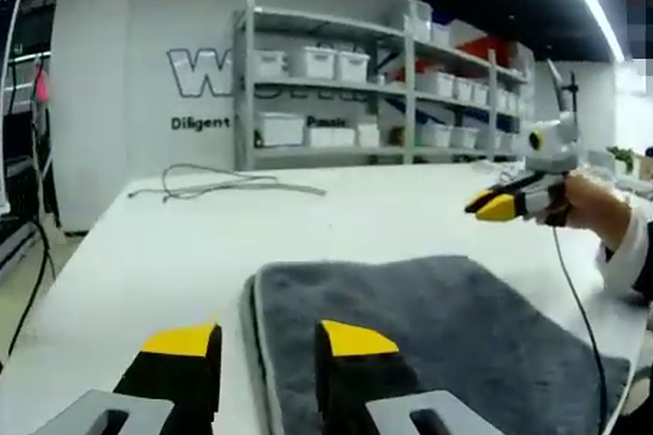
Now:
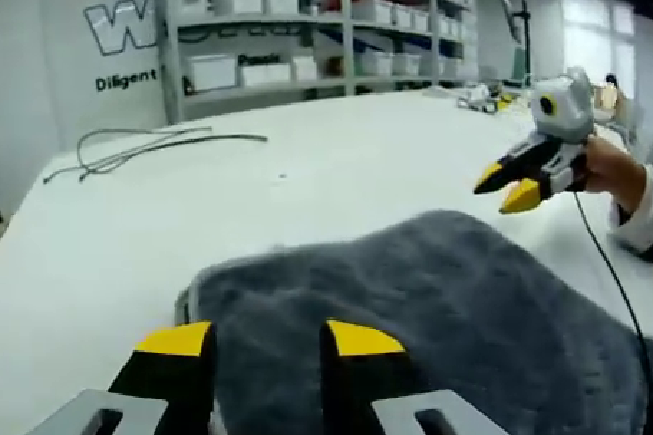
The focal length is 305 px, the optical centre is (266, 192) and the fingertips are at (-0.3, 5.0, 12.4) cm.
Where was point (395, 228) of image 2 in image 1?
[413, 263]
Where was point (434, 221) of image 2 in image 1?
[445, 262]
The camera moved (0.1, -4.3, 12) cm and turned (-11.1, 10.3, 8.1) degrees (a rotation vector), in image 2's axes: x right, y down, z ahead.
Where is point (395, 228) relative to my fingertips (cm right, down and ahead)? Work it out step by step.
In image 1: (413, 263)
Lens distortion: too large to triangulate
Estimated depth ≈ 30.0 cm
Right of the camera ≈ 13.6 cm
Down from the camera ≈ 3.9 cm
From the fingertips = (right, down, depth) - fingertips = (13.6, 3.9, 30.0) - (-0.3, 5.0, 12.4) = (13.9, -1.1, 17.6) cm
Between the fingers? no
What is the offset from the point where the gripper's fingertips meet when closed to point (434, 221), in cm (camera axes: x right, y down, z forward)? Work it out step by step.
In image 1: (445, 262)
Lens distortion: too large to triangulate
Estimated depth ≈ 30.1 cm
Right of the camera ≈ 18.6 cm
Down from the camera ≈ 3.3 cm
From the fingertips = (right, down, depth) - fingertips = (18.6, 3.3, 30.1) - (-0.3, 5.0, 12.4) = (18.9, -1.7, 17.7) cm
Between the fingers? no
